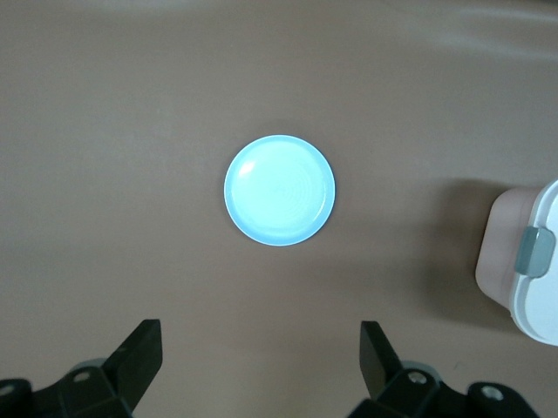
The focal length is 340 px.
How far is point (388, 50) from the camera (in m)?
0.567
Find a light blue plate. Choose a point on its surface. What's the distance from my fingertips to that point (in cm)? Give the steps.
Where the fingertips would meet: pixel (260, 340), depth ≈ 16.4 cm
Light blue plate: pixel (280, 183), depth ≈ 57.9 cm
Forward = object depth - fingertip depth = 57.9 - 16.4 = 41.5 cm
Right of the fingertips ≈ 0.8 cm
Down from the fingertips ≈ -11.3 cm
Total distance = √(forward² + right² + down²) = √(41.5² + 0.8² + (-11.3)²) = 43.0 cm
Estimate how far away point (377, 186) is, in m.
0.587
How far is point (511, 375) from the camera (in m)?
0.616
